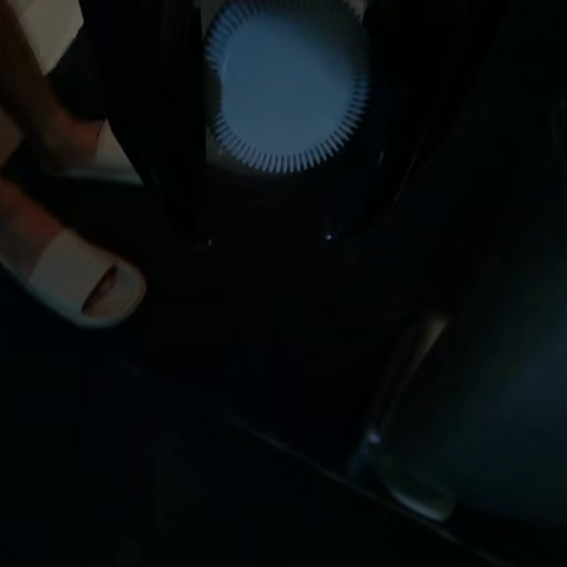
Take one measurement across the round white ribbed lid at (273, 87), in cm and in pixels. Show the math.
Actual size ~ 2.6 cm
Endpoints: (207, 87), (370, 87)
Size in pixels = 370 - 207 = 163 px
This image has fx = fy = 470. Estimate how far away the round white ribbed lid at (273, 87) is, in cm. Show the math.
Distance = focal length * actual size / size in pixels = 470 * 2.6 / 163 = 7.5 cm
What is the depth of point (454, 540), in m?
0.50
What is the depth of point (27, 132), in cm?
58.0
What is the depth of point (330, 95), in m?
0.07
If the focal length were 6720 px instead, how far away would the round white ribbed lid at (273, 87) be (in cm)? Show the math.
Distance = focal length * actual size / size in pixels = 6720 * 2.6 / 163 = 107.2 cm
